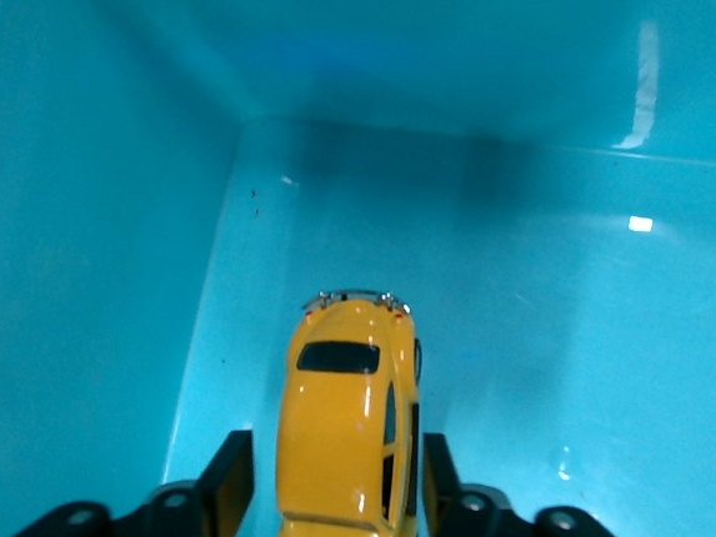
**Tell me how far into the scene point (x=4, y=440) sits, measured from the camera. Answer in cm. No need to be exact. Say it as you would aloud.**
Fourteen centimetres

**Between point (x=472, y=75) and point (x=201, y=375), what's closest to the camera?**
Point (x=472, y=75)

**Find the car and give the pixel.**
(x=343, y=430)

